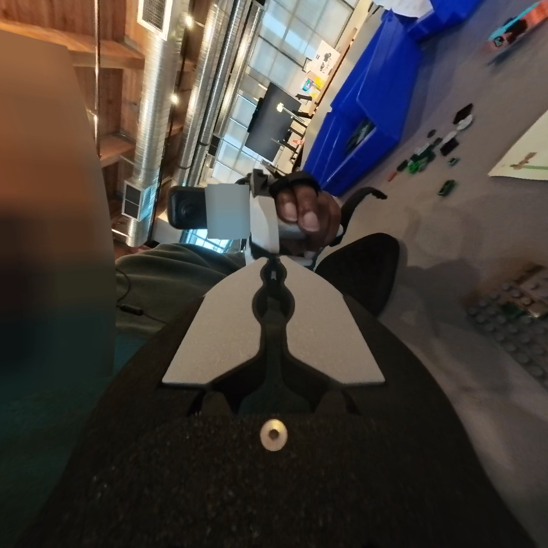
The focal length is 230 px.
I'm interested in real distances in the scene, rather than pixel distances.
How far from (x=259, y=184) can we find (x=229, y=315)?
13.5 centimetres

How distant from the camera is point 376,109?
370 mm

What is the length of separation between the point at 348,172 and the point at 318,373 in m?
0.484

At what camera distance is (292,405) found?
9.33 inches

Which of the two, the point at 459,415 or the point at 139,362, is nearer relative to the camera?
the point at 139,362

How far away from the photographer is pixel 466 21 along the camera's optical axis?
36.6cm

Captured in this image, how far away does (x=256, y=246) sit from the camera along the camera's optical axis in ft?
0.544

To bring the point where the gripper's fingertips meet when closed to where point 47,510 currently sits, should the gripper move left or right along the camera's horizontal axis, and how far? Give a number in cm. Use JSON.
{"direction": "left", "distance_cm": 4.2}

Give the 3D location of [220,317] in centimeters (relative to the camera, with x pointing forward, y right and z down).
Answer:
(8.5, -2.0, 1.6)

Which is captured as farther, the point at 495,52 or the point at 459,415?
the point at 495,52

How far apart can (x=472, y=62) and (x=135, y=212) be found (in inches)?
182.86

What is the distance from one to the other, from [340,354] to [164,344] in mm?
56

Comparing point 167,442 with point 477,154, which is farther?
point 477,154

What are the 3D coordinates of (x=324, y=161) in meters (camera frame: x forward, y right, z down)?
(0.578, 0.127, -0.283)

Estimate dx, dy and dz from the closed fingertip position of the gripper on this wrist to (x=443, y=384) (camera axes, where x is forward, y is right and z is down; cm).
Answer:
(1.7, 11.8, 8.6)

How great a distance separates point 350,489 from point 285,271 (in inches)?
3.17

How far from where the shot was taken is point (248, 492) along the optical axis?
4.2cm

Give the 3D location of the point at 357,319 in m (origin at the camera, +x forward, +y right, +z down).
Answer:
(0.084, 0.031, 0.017)

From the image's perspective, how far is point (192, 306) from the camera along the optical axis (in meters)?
0.090

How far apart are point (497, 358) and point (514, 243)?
0.082 meters

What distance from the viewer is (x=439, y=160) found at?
0.274 m

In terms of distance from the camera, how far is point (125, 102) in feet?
11.523

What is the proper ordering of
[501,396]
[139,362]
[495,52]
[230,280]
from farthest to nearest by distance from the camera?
[495,52]
[501,396]
[230,280]
[139,362]

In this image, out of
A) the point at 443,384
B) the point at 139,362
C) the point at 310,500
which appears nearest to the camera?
the point at 310,500

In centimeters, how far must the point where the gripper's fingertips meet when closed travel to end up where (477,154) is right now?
24.4

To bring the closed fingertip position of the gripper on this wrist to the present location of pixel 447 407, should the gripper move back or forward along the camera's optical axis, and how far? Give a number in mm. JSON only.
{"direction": "back", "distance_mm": 86}

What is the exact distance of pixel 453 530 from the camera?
3.8 centimetres
